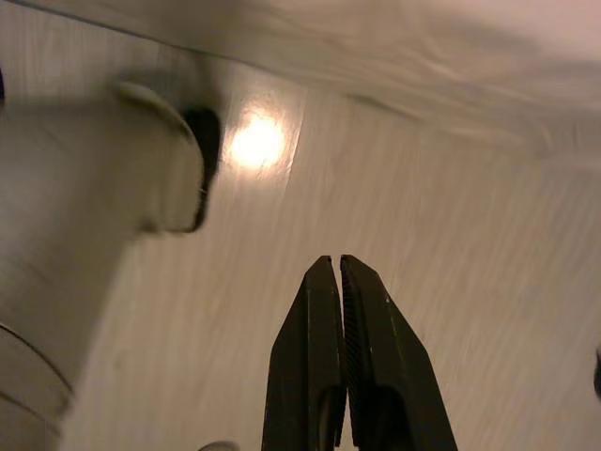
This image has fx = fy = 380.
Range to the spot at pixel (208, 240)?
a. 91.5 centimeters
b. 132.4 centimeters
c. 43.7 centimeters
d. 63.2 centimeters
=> d
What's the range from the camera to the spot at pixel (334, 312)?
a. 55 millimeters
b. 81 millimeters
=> b
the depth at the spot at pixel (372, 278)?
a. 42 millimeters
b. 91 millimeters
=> b
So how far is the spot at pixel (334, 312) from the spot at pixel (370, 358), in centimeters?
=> 1.3 centimeters.
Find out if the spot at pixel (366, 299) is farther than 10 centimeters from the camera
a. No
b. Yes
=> a
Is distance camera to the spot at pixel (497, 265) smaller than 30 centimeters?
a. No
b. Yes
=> a
